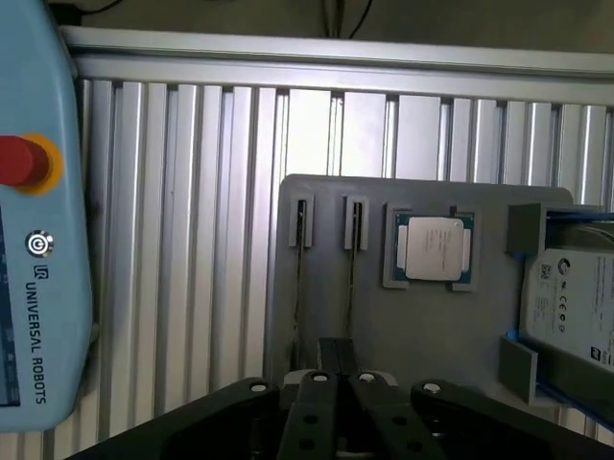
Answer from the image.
Operator: which one closer to camera, the point at (x=134, y=86) or the hard drive at (x=576, y=307)?
Robot: The hard drive at (x=576, y=307).
Operator: which one closer to camera, the point at (x=47, y=298) or the point at (x=74, y=412)?
Robot: The point at (x=47, y=298).
